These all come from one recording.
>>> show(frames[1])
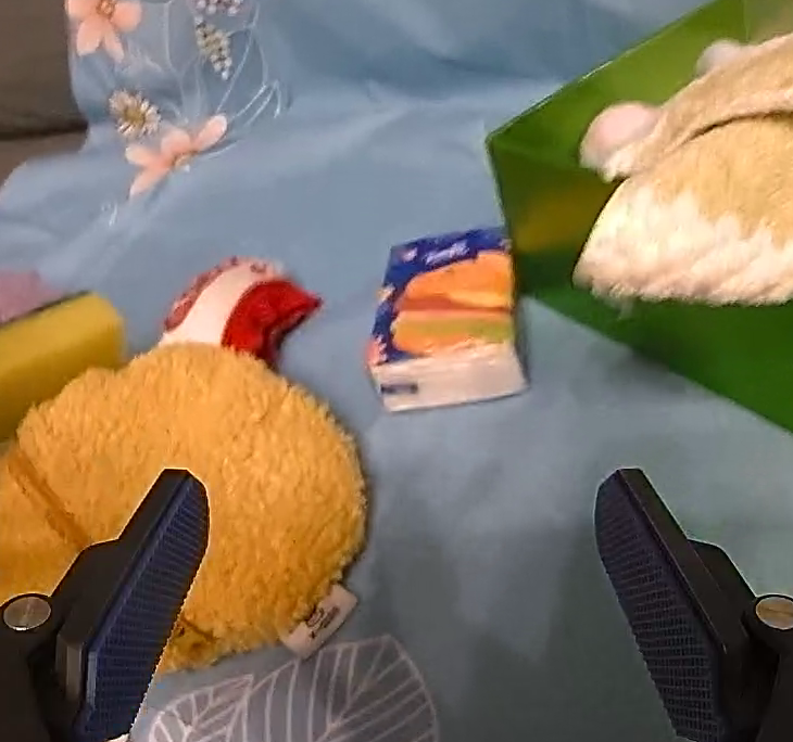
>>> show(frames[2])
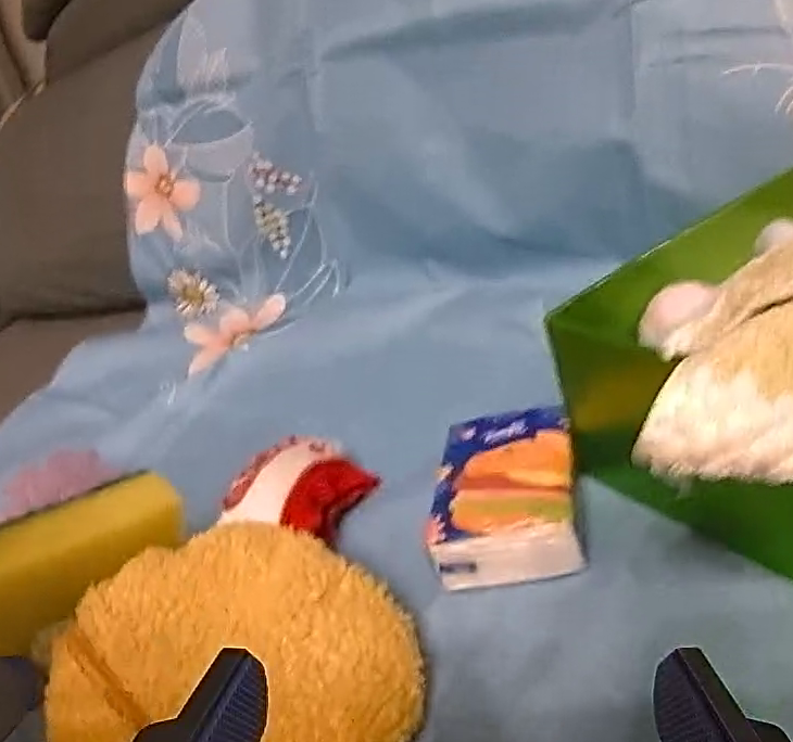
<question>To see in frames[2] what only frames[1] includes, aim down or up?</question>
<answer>Down</answer>
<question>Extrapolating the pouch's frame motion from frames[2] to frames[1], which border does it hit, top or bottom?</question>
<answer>Top</answer>
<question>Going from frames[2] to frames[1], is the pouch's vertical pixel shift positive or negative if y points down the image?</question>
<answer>Negative</answer>
